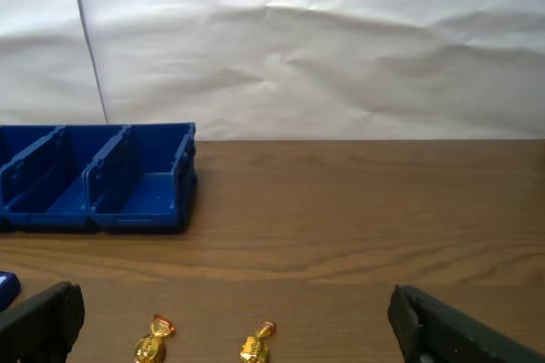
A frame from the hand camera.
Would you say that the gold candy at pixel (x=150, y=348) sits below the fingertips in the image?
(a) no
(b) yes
(b) yes
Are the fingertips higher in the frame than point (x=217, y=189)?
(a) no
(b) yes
(a) no
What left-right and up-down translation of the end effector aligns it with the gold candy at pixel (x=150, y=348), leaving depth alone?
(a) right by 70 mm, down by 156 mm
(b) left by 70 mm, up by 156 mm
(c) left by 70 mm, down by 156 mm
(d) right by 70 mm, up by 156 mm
(c) left by 70 mm, down by 156 mm
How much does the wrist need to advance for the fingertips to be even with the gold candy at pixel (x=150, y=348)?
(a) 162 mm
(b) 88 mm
(b) 88 mm
